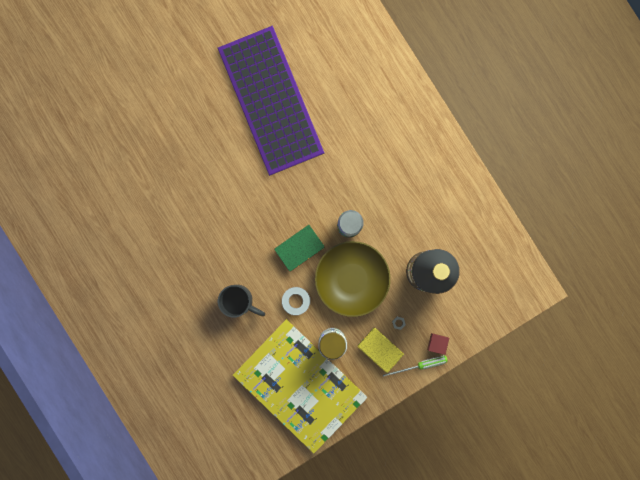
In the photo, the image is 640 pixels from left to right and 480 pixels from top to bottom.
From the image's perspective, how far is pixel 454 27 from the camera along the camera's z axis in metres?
3.336

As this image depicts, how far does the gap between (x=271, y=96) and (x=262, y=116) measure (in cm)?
4.8

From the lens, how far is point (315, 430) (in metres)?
2.352

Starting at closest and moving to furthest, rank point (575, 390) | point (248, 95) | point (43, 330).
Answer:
point (43, 330) → point (248, 95) → point (575, 390)

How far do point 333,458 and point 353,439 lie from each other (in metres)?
0.083

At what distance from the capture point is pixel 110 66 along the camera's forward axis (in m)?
2.399

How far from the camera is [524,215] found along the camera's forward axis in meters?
3.319

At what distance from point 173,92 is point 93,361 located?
0.611m

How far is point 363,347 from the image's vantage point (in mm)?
2349

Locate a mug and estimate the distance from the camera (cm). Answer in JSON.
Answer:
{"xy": [237, 301], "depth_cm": 237.9}

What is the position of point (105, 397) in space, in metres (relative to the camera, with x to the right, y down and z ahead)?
(-0.463, 0.340, 2.367)

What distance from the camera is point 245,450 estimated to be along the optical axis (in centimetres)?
237.4

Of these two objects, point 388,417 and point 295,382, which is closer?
point 295,382

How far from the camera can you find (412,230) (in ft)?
7.827

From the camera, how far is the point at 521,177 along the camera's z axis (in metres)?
3.322

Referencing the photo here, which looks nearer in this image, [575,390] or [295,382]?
[295,382]

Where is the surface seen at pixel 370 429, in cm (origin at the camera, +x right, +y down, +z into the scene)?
(15.2, 57.1, 330.4)

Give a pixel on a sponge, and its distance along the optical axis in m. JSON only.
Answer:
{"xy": [299, 248], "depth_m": 2.356}

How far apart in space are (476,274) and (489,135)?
1.037 meters
